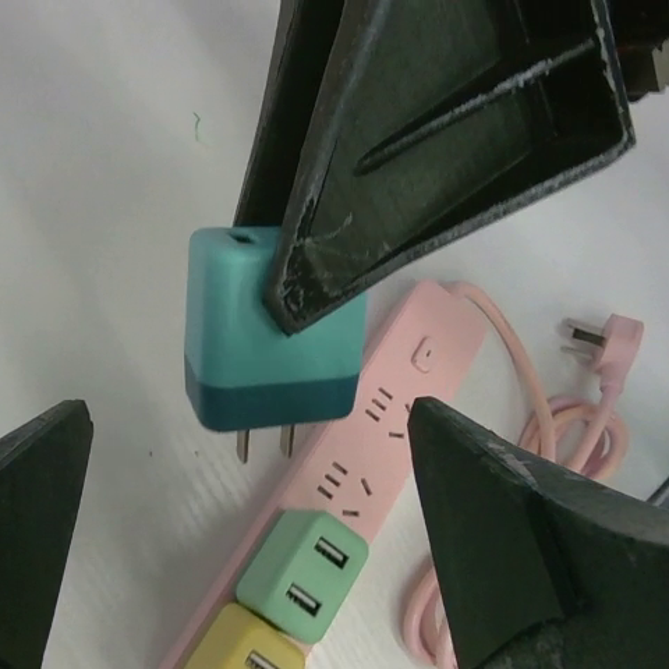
After a horizontal mirror of the image, is the yellow plug seen at (237, 626) found to the left or right of the pink socket strip? Right.
If the yellow plug seen at (237, 626) started tipping sideways toward the pink socket strip, which side of the yellow plug seen at (237, 626), left or right as the camera sees it, would need a brace? Right.
